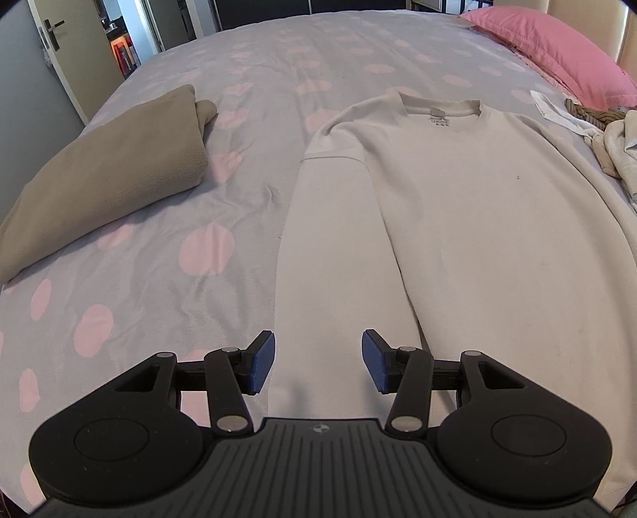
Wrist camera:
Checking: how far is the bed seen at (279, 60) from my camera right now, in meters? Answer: 0.62
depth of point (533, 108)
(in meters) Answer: 0.46
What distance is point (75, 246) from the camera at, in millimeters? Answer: 347
